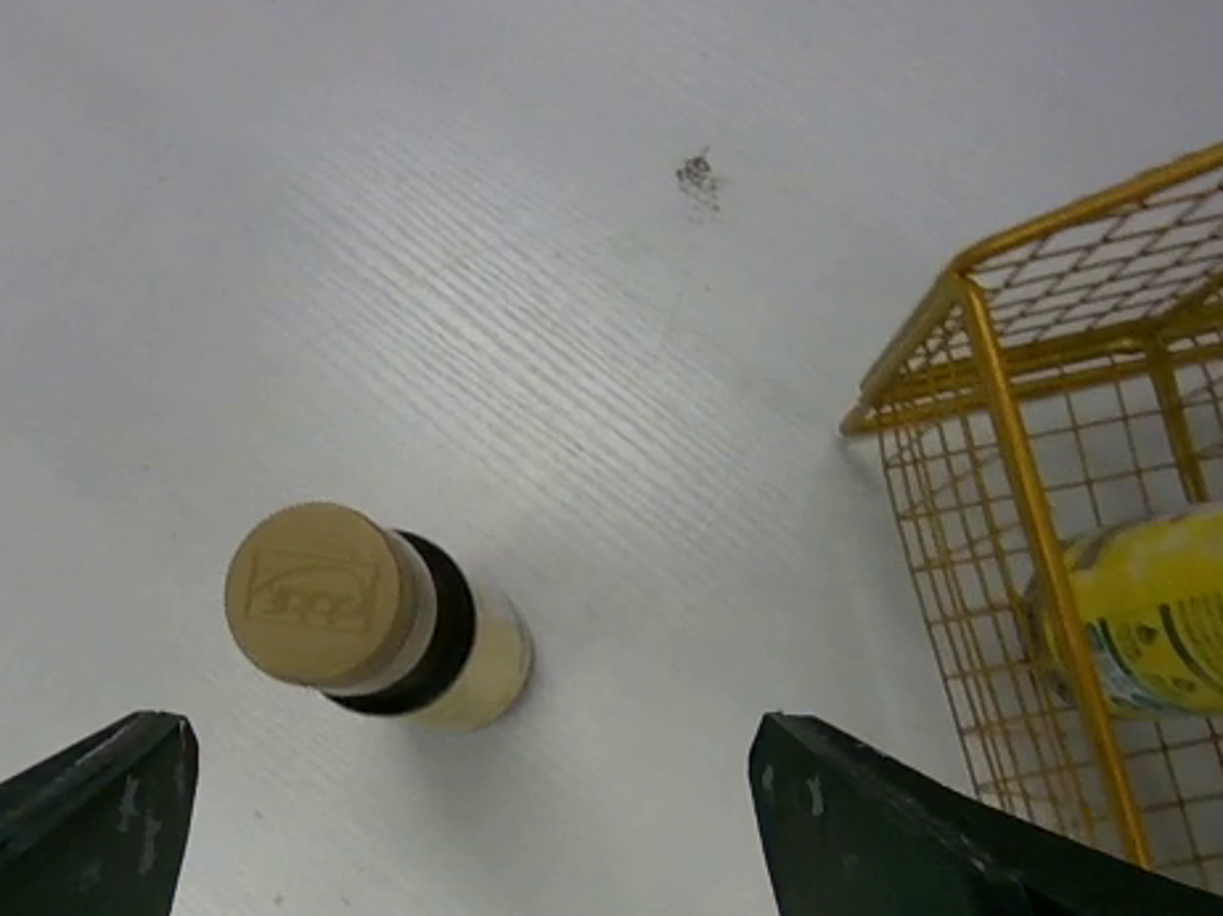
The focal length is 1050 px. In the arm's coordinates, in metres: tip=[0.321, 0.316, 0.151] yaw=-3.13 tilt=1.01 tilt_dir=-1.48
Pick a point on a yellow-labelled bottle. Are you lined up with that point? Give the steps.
Yellow-labelled bottle: at (1192, 623)
Spot straight below the gripper: (542, 742)
Offset right in the image: about 0.121 m
Offset up in the image: about 0.020 m
Image right, in the arm's axes = (cos(yaw), sin(yaw)) = (cos(-3.13), sin(-3.13)) = (-1.000, -0.012)
Image up, in the arm's axes = (-sin(yaw), cos(yaw)) = (0.012, -1.000)
Move = offset right * image right + offset up * image up = 0.121 * (-1.000, -0.012) + 0.020 * (0.012, -1.000) = (-0.121, -0.021) m
Goal = tip + move = (0.321, 0.316) + (-0.121, -0.021) = (0.200, 0.295) m
Length of the move = sqrt((-0.121)^2 + (-0.021)^2) = 0.123 m
Lined up (within 0.02 m)? 0.123 >= 0.02, so no
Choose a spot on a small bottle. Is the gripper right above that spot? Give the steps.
Small bottle: at (358, 610)
Spot straight below the gripper: (542, 742)
Offset right in the image: about -0.017 m
Offset up in the image: about 0.019 m
Image right, in the arm's axes = (cos(yaw), sin(yaw)) = (cos(-3.13), sin(-3.13)) = (-1.000, -0.012)
Image up, in the arm's axes = (-sin(yaw), cos(yaw)) = (0.012, -1.000)
Move = offset right * image right + offset up * image up = -0.017 * (-1.000, -0.012) + 0.019 * (0.012, -1.000) = (0.017, -0.019) m
Goal = tip + move = (0.321, 0.316) + (0.017, -0.019) = (0.338, 0.297) m
Length of the move = sqrt(0.017^2 + (-0.019)^2) = 0.025 m
Lined up (within 0.02 m)? 0.025 >= 0.02, so no
